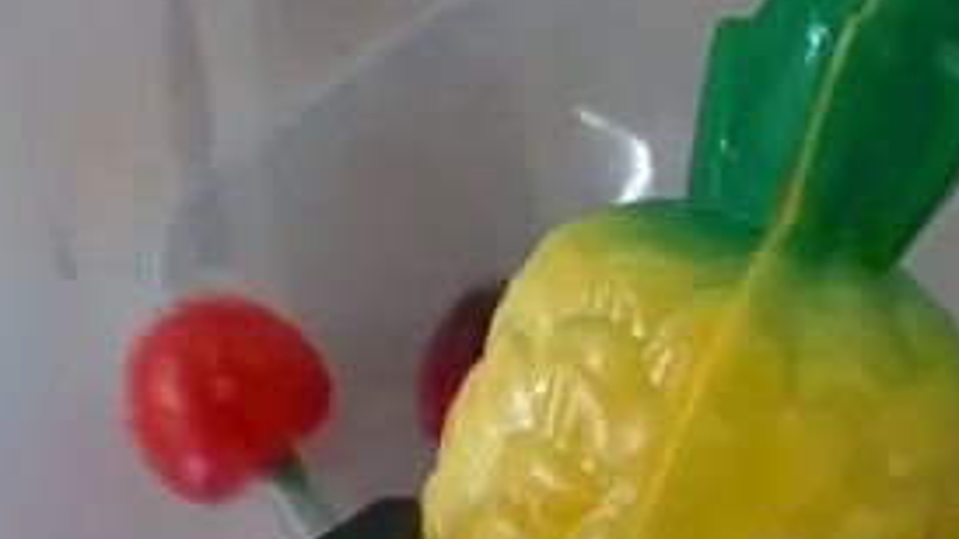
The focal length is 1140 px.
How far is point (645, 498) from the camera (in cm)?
8.2
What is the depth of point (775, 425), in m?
0.081
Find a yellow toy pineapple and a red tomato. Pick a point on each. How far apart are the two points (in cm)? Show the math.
Yellow toy pineapple: at (708, 484), depth ≈ 8.1 cm
Red tomato: at (225, 369), depth ≈ 14.7 cm
Difference across the image ≈ 5.6 cm
Depth difference = 14.7 - 8.1 = 6.6 cm
Total distance = √(difference across the image² + depth difference²) = √(5.6² + 6.6²) = 8.7 cm
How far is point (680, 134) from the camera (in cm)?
16.5
